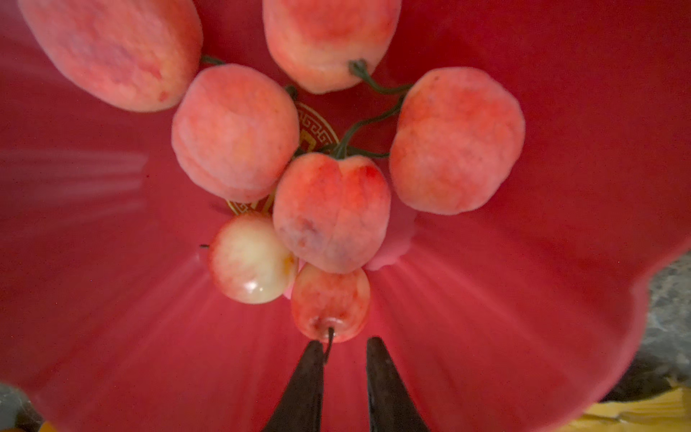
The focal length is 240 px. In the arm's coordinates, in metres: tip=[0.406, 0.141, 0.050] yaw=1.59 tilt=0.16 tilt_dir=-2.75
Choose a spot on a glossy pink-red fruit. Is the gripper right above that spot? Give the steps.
Glossy pink-red fruit: pixel (457, 146)
Spot straight below the gripper: (346, 340)
Gap right in the picture ≈ 0.030 m
Gap up in the picture ≈ 0.074 m
Picture right, in the arm's axes = (cos(yaw), sin(yaw)) = (cos(1.59), sin(1.59)) = (-0.019, 1.000)
Picture up, in the arm's axes = (-sin(yaw), cos(yaw)) = (-1.000, -0.019)
Move = gap right × picture right + gap up × picture up = 0.030 × (-0.019, 1.000) + 0.074 × (-1.000, -0.019) = (-0.075, 0.029) m
New position = tip + move = (0.406, 0.141) + (-0.075, 0.029) = (0.331, 0.170) m
Distance to move = √((-0.075)² + 0.029²) = 0.080 m
Lined up (within 0.02 m)? 0.080 ≥ 0.02, so no
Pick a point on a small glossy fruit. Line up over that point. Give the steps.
Small glossy fruit: pixel (253, 266)
Spot straight below the gripper: (346, 340)
Gap right in the picture ≈ -0.034 m
Gap up in the picture ≈ 0.033 m
Picture right, in the arm's axes = (cos(yaw), sin(yaw)) = (cos(1.59), sin(1.59)) = (-0.019, 1.000)
Picture up, in the arm's axes = (-sin(yaw), cos(yaw)) = (-1.000, -0.019)
Move = gap right × picture right + gap up × picture up = -0.034 × (-0.019, 1.000) + 0.033 × (-1.000, -0.019) = (-0.032, -0.035) m
New position = tip + move = (0.406, 0.141) + (-0.032, -0.035) = (0.374, 0.106) m
Distance to move = √((-0.032)² + (-0.035)²) = 0.047 m
Already lined up (within 0.02 m)? 0.047 ≥ 0.02, so no
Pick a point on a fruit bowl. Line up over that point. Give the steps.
Fruit bowl: pixel (509, 299)
Spot straight below the gripper: (346, 340)
Gap right in the picture ≈ 0.061 m
Gap up in the picture ≈ 0.022 m
Picture right, in the arm's axes = (cos(yaw), sin(yaw)) = (cos(1.59), sin(1.59)) = (-0.019, 1.000)
Picture up, in the arm's axes = (-sin(yaw), cos(yaw)) = (-1.000, -0.019)
Move = gap right × picture right + gap up × picture up = 0.061 × (-0.019, 1.000) + 0.022 × (-1.000, -0.019) = (-0.023, 0.061) m
New position = tip + move = (0.406, 0.141) + (-0.023, 0.061) = (0.383, 0.202) m
Distance to move = √((-0.023)² + 0.061²) = 0.065 m
Already lined up (within 0.02 m)? 0.065 ≥ 0.02, so no
